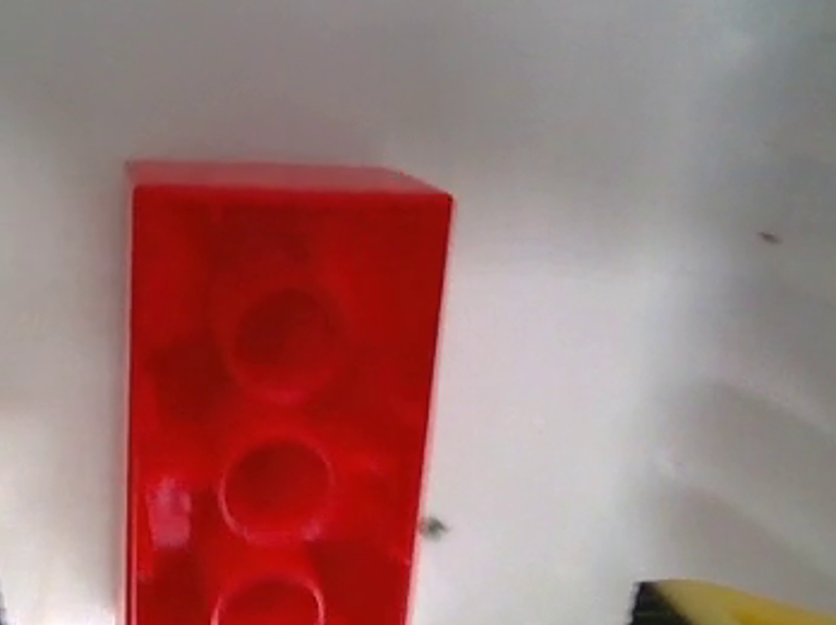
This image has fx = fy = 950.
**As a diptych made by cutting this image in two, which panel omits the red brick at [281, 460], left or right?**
right

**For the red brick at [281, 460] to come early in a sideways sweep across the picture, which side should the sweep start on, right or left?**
left

